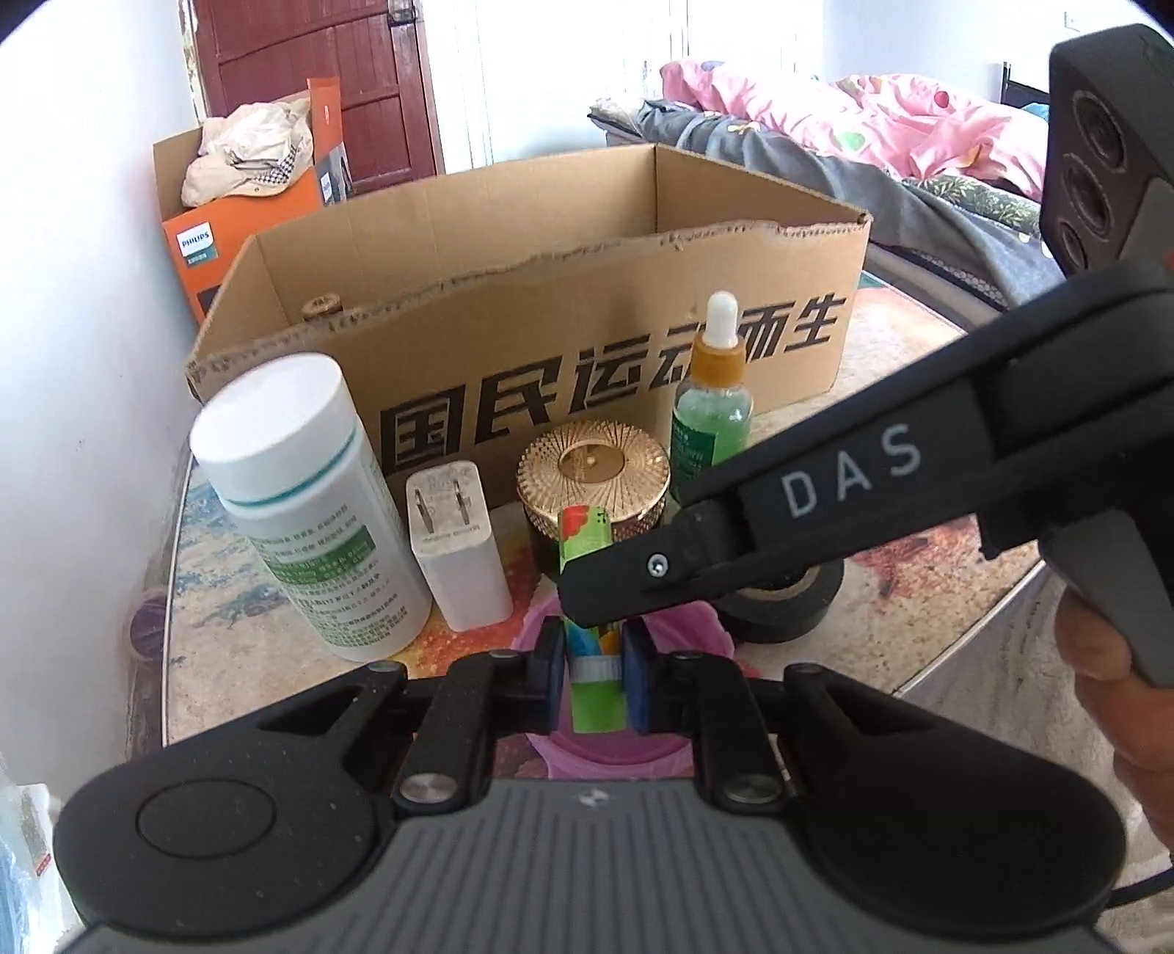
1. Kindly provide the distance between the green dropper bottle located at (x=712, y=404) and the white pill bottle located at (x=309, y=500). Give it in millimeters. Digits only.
146
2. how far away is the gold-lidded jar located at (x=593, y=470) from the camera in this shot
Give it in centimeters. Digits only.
20.2
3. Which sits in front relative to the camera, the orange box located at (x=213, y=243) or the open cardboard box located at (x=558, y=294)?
open cardboard box
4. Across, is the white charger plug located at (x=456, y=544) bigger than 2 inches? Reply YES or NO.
NO
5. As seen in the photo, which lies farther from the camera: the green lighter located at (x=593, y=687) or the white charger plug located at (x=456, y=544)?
white charger plug
